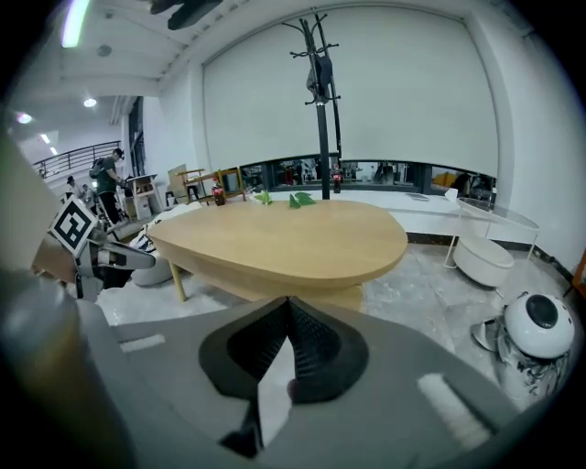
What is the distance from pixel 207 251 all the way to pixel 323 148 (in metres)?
0.770

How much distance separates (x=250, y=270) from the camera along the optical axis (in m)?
0.193

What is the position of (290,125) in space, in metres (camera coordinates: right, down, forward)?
(0.026, -0.980, 1.230)

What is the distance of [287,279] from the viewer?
17.1cm

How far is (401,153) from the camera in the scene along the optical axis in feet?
3.054

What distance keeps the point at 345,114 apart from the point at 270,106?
776mm

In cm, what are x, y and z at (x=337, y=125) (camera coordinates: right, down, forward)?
(43.3, -85.7, 103.7)

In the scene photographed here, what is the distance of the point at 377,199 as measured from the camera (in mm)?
1018

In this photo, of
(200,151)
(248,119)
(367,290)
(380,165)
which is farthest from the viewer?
(200,151)

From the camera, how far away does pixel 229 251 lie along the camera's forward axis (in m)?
0.239

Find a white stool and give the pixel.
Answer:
[486,261]

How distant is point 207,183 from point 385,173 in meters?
2.190

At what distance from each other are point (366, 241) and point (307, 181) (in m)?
1.448

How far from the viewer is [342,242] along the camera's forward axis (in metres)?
0.230

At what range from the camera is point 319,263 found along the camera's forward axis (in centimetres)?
18.3

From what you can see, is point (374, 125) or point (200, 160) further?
point (200, 160)

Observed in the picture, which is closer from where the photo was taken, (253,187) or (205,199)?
(205,199)

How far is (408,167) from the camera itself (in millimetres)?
1067
